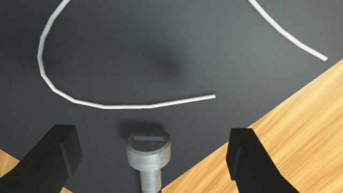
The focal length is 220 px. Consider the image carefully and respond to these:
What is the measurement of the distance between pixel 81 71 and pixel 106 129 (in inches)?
2.32

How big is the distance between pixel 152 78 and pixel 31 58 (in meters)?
0.100

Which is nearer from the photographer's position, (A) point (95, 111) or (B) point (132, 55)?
(B) point (132, 55)

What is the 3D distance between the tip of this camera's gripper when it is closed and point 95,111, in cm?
10.2

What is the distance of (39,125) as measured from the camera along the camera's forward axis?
207mm

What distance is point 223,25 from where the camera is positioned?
0.520 ft

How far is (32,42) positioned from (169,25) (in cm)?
10.8

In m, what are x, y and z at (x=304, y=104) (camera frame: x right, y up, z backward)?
(0.113, -0.007, -0.185)

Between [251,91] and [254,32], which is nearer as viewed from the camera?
[254,32]

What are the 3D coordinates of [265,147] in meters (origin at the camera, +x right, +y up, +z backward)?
(0.089, -0.048, -0.206)

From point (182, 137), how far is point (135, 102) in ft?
0.181

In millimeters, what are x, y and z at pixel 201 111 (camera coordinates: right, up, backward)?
(27, -13, -192)

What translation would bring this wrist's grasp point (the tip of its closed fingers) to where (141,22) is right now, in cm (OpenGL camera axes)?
(-1.3, 7.9, -4.5)

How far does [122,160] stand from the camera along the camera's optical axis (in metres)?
0.222

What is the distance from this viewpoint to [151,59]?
0.173 metres

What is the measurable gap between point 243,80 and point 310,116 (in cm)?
7.2

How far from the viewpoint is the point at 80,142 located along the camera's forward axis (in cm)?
21.4

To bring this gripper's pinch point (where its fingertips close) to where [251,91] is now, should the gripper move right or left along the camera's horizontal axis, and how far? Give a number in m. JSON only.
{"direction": "right", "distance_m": 0.076}

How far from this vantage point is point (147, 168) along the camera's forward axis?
0.174m

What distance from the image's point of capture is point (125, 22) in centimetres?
16.1

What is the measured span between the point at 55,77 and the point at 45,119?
0.047 metres

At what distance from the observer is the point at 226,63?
171mm

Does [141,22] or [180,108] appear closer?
[141,22]

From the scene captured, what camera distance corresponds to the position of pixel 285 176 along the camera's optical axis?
0.222 m
